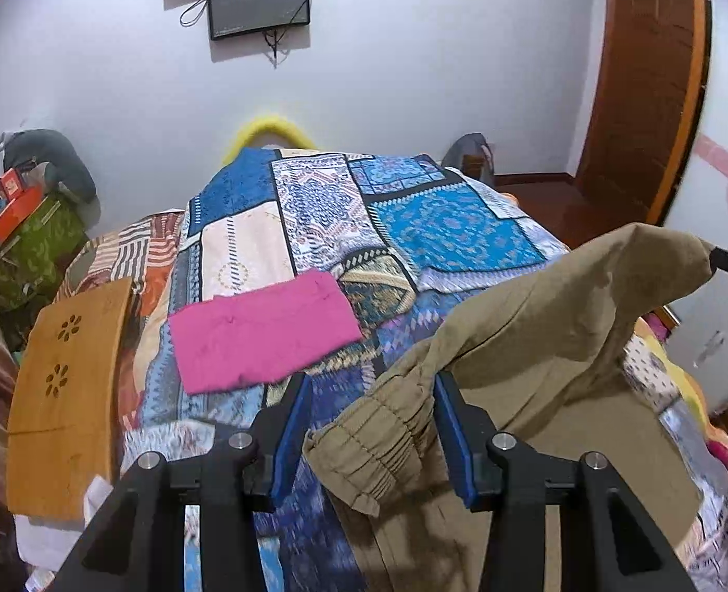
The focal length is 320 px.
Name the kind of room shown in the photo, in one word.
Bedroom
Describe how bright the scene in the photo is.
Well lit
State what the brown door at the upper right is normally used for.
Entering or leaving a room
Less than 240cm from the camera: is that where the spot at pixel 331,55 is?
Yes.
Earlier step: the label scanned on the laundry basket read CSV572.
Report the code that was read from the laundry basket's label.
CSV572
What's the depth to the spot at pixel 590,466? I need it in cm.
Approximately 5.9cm.
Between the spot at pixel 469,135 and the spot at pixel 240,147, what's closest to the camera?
The spot at pixel 240,147.
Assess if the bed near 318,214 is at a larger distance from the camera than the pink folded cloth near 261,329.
Yes.
